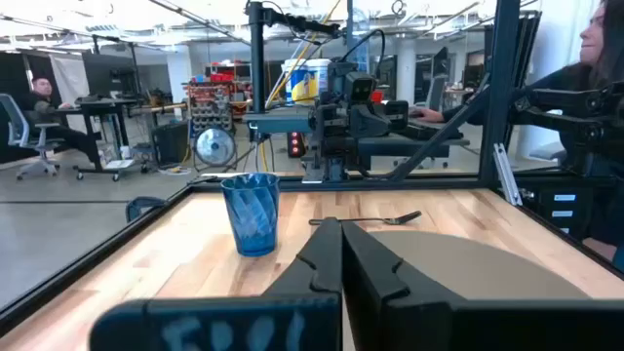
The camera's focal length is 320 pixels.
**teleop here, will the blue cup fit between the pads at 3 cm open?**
no

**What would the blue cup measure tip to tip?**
~10.5 cm

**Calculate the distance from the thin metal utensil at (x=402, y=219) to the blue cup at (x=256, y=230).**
~20.3 cm

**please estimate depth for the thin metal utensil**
~44.5 cm

